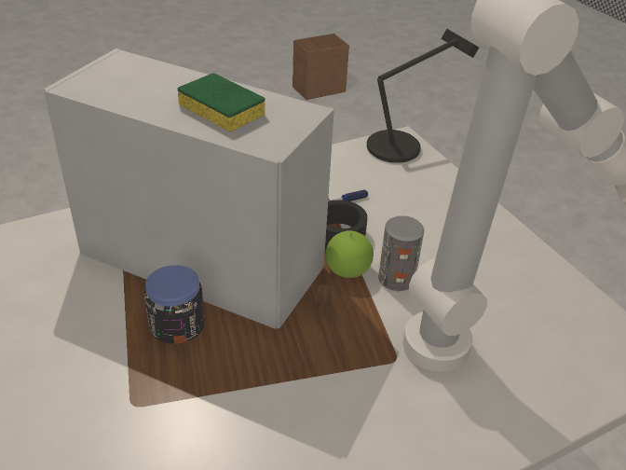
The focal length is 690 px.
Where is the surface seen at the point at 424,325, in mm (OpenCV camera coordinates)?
(171, 140, 1061)

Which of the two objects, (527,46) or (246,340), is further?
(246,340)

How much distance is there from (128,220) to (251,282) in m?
0.230

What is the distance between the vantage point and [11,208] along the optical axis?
7.650ft

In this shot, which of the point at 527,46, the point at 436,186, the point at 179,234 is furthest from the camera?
the point at 436,186

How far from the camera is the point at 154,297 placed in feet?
3.410

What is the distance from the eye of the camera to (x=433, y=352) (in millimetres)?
1056

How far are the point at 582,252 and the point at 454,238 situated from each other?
150.9cm

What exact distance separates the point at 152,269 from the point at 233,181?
291 millimetres

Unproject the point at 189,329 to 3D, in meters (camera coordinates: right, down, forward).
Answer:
(-0.190, 0.146, 1.081)

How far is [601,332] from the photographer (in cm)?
114.9

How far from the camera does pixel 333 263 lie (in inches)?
47.03

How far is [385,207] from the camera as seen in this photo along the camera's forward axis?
139.7cm

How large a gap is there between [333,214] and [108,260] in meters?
0.418

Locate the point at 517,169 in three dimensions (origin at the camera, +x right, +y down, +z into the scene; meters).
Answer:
(0.789, -0.253, 2.649)

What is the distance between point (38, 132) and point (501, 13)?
231.9 centimetres

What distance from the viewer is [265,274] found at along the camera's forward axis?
106.4 cm

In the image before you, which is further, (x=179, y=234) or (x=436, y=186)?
(x=436, y=186)

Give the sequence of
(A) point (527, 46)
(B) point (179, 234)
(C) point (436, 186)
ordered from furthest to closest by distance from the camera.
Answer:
(C) point (436, 186), (B) point (179, 234), (A) point (527, 46)

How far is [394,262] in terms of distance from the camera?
116.5 cm

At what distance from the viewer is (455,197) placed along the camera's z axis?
0.917m

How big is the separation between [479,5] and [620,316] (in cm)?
66.1
